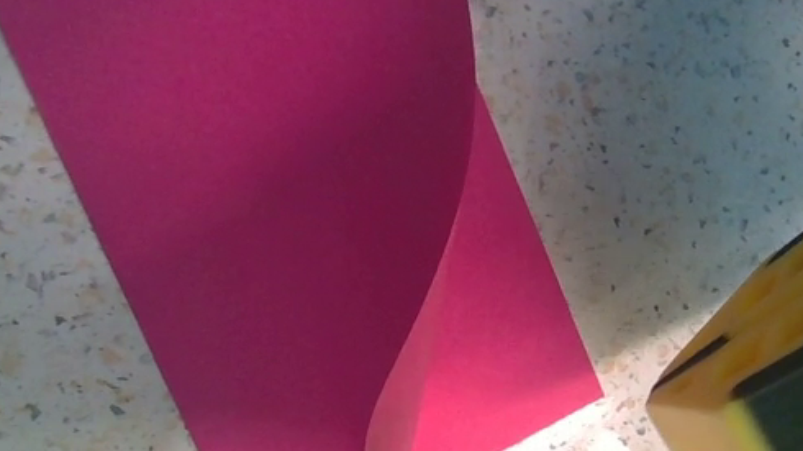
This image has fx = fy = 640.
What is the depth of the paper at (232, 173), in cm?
14.9
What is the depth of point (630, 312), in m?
0.163
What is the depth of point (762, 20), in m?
0.170
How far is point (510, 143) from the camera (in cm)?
15.6
